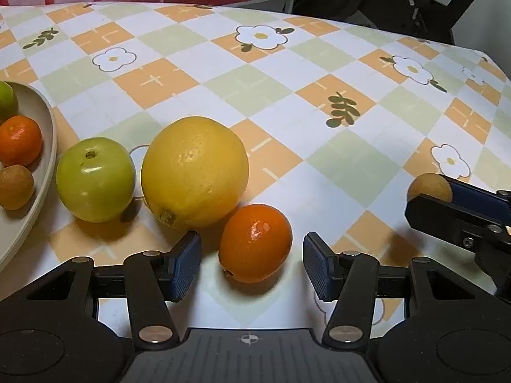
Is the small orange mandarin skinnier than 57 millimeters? Yes
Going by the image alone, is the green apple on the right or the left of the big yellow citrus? Left
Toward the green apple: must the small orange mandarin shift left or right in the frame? Left
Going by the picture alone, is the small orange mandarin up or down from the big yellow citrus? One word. Down
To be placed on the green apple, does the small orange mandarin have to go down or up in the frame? Up
